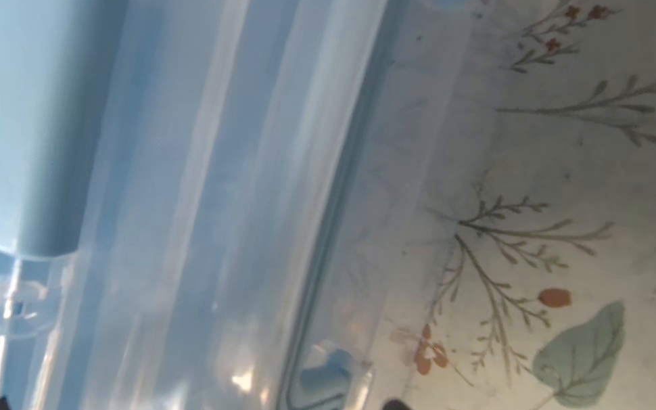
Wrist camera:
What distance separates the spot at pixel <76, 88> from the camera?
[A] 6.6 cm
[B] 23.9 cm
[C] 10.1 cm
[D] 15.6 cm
A

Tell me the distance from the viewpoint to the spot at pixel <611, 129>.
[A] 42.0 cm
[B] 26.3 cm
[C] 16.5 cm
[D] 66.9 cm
C

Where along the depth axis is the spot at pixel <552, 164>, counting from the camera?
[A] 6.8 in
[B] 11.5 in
A

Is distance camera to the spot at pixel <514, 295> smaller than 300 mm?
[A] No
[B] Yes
B

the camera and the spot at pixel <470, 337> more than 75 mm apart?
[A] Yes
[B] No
A

